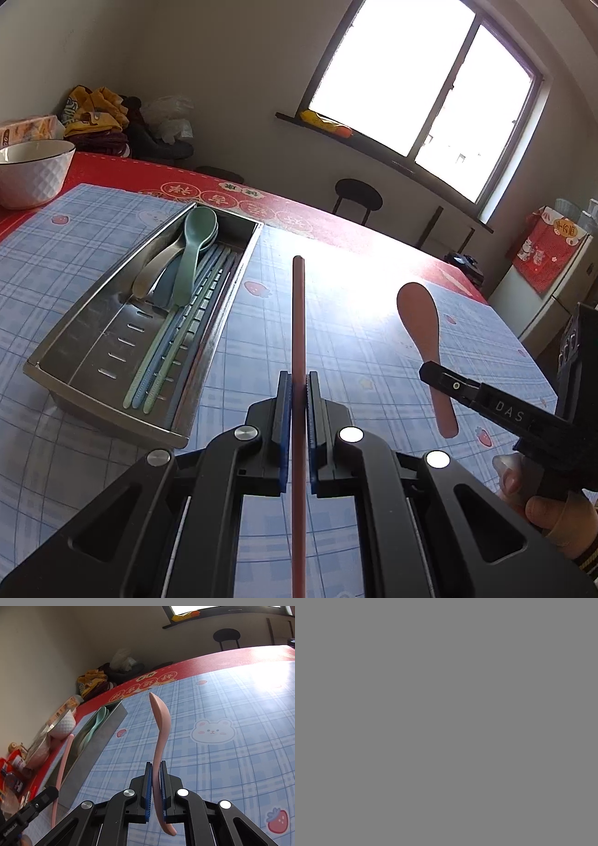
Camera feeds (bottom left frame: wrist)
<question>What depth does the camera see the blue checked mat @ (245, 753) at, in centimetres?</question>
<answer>12.8</answer>
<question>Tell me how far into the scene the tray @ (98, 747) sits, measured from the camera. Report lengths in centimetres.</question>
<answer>26.6</answer>
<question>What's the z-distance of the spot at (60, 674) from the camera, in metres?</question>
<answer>0.873</answer>
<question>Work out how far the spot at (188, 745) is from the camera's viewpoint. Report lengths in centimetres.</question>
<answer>18.1</answer>
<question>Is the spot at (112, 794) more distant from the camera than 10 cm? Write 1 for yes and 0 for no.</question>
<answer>1</answer>
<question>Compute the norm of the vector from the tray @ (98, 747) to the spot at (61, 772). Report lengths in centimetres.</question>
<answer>11.8</answer>
